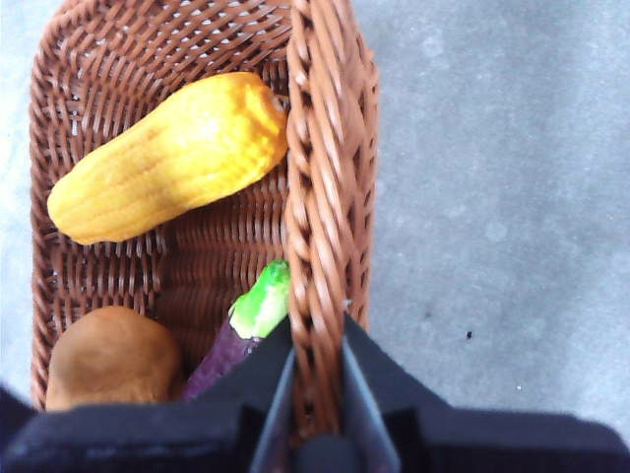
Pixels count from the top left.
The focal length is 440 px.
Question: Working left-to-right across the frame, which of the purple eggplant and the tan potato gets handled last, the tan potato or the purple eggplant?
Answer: The purple eggplant.

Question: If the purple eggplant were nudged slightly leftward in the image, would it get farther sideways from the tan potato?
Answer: No.

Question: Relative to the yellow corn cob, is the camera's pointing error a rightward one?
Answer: Yes.

